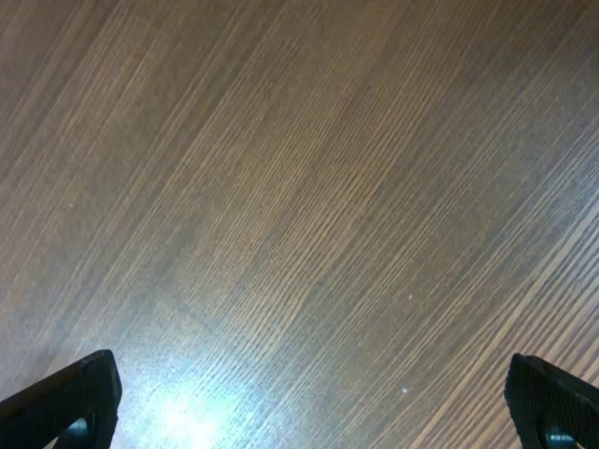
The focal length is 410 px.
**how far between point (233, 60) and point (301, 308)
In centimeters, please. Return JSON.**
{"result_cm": 19}

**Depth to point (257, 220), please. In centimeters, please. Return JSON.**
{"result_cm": 31}

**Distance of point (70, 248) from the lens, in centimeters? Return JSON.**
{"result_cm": 35}

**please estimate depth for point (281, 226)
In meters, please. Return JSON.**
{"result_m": 0.30}

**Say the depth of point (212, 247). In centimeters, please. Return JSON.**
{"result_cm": 32}

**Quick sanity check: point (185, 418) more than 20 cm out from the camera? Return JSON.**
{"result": true}

